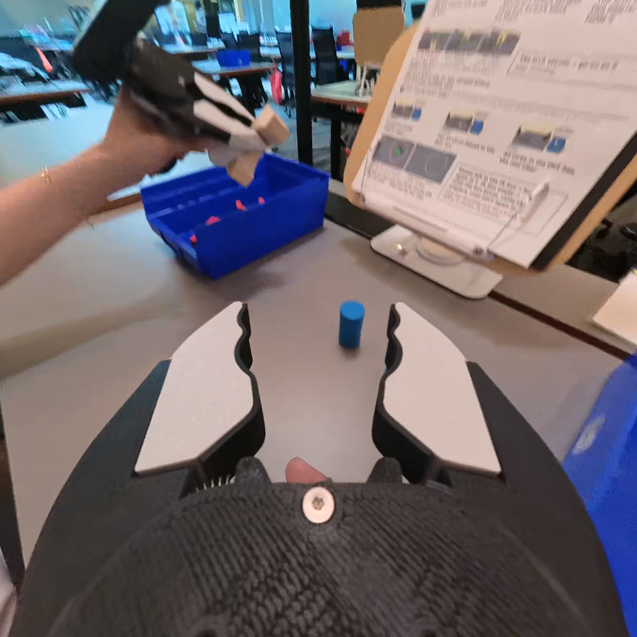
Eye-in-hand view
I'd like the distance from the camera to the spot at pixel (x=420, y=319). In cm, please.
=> Approximately 11.0 cm.
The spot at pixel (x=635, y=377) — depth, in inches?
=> Somewhere near 9.2 in.
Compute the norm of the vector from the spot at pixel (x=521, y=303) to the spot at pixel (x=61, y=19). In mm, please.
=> Close to 7487 mm.
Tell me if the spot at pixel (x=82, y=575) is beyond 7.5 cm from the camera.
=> No.
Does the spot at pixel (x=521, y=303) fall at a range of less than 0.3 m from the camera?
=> No.
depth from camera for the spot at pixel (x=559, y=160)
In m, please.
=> It's roughly 0.280 m from the lens.
